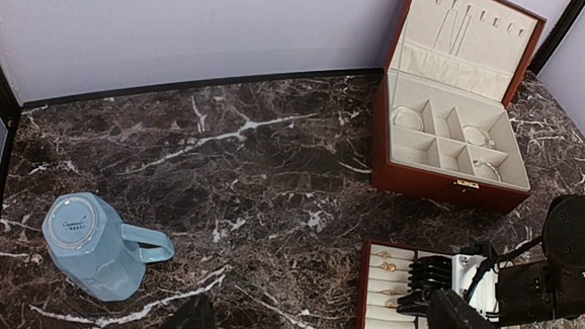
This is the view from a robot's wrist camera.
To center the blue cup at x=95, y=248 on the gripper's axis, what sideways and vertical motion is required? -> left: 17.6 centimetres and down: 9.0 centimetres
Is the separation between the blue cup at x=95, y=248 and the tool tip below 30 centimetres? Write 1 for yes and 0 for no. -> 1
